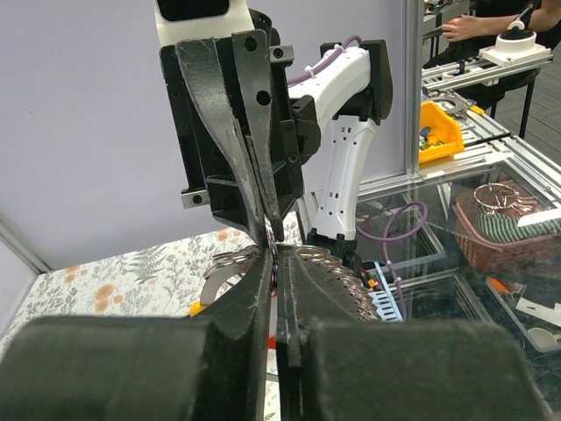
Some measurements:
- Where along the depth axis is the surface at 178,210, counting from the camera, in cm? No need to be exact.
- 88 centimetres
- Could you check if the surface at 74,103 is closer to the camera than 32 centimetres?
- Nope
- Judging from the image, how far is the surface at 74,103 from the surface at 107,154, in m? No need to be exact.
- 0.12 metres
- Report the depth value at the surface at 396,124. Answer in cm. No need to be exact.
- 78 centimetres
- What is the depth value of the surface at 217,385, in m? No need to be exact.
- 0.04 metres
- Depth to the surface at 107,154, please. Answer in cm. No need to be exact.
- 76 centimetres
